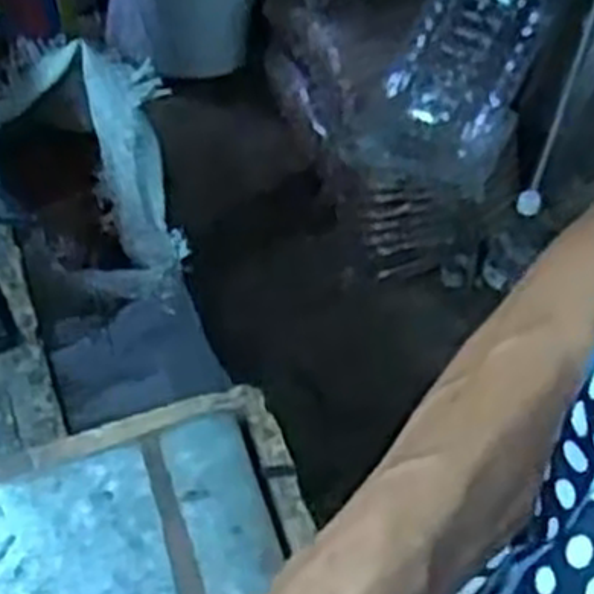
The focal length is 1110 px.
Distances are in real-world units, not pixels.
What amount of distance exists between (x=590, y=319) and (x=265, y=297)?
62.17 inches

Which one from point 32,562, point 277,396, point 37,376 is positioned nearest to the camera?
point 32,562

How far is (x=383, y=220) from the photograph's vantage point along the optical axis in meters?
1.783

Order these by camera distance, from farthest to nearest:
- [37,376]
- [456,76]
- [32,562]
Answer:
[456,76]
[37,376]
[32,562]

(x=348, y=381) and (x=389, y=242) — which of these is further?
(x=348, y=381)

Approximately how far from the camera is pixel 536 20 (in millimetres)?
1751

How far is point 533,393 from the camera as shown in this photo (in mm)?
378

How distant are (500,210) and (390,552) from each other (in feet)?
5.003

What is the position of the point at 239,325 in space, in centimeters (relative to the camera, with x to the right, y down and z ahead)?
(-10.1, 4.9, 192.3)

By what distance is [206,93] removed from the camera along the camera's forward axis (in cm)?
223.2

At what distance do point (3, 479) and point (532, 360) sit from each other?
1.005ft

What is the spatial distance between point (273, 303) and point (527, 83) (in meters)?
0.560

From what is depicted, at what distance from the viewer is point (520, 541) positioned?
38.4 centimetres

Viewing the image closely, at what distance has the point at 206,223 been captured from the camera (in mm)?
2093

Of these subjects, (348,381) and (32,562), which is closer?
(32,562)

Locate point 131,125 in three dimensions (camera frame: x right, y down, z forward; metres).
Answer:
(-0.163, -0.169, 1.078)

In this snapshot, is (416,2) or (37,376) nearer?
(37,376)

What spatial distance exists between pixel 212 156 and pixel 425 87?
550mm

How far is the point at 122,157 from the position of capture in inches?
42.86

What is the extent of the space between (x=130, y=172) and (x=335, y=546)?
0.795 meters

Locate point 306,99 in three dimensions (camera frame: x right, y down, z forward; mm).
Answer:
(17, -369, 2083)

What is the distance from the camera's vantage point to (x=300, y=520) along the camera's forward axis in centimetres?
55.7

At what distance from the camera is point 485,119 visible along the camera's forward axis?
1786 millimetres
